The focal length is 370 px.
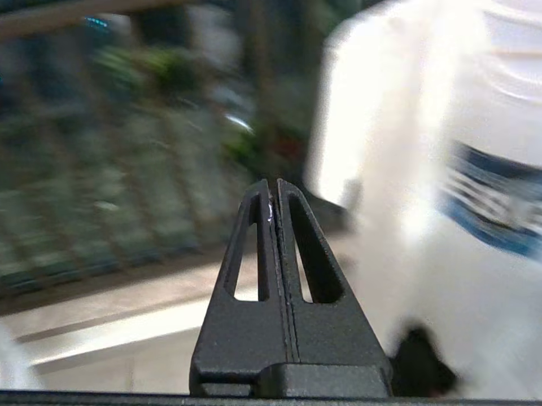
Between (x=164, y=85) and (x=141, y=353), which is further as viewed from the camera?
(x=141, y=353)

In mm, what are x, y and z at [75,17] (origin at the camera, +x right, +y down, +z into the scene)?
(-374, -357, 678)

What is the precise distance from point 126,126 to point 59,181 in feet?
0.86

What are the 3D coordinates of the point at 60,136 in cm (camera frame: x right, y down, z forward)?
(-52.5, -16.8, 88.0)

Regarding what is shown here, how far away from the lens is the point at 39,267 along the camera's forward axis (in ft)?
3.75

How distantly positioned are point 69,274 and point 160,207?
0.43 m

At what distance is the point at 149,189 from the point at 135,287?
1.318ft

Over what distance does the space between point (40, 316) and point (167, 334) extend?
1.455 feet

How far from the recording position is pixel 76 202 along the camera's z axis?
1.02 meters

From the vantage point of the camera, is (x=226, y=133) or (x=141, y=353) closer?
(x=226, y=133)

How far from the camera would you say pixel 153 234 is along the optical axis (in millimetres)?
1155

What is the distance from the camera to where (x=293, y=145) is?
41.58 inches

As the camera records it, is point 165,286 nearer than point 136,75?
No

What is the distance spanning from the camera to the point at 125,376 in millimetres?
1297

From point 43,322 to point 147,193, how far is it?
620 mm

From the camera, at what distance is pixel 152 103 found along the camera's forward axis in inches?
34.74

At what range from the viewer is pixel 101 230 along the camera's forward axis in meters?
1.10

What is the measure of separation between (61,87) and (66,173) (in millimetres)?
246

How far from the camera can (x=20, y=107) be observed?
0.81 m

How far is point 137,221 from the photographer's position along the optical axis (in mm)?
1108

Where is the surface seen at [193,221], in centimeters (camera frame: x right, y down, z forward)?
(-24.7, 5.8, 115.5)
